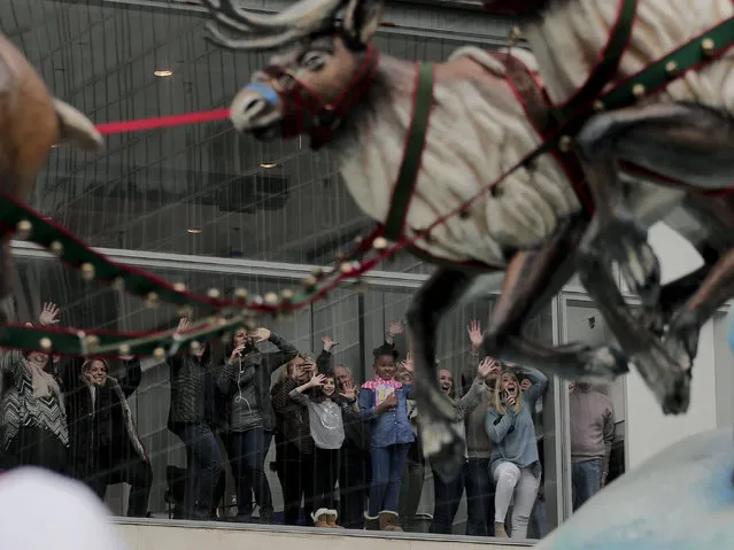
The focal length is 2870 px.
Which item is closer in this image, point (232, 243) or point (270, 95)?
point (270, 95)

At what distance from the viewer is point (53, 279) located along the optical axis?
2155 centimetres

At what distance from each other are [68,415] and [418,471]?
3.04 meters

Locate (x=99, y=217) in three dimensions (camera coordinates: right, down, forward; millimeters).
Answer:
(-2089, -448, 22415)

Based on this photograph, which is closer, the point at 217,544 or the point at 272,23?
the point at 272,23

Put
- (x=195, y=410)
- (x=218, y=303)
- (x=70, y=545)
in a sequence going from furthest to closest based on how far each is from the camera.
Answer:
(x=195, y=410) > (x=218, y=303) > (x=70, y=545)

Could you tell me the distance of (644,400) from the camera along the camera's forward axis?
24.1m

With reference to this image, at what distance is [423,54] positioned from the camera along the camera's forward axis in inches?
911

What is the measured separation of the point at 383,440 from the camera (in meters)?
21.5

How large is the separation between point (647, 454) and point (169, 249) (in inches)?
174

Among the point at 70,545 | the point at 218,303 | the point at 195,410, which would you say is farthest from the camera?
the point at 195,410

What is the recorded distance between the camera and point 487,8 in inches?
430

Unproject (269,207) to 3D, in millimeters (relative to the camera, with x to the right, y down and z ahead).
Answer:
(-790, -549, 23249)

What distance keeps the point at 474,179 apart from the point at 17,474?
234 inches

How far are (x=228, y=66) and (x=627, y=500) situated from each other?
41.8 ft

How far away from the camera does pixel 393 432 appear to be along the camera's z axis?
2141 centimetres

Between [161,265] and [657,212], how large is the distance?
458 inches

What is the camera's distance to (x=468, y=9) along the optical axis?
23318 mm

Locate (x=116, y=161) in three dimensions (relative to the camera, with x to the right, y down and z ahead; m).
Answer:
(-1.98, -0.90, 22.75)

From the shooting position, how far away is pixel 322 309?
2291 cm

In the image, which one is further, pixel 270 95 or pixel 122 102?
pixel 122 102

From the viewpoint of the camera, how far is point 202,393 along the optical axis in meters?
20.8

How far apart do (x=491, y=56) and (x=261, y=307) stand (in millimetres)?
1812
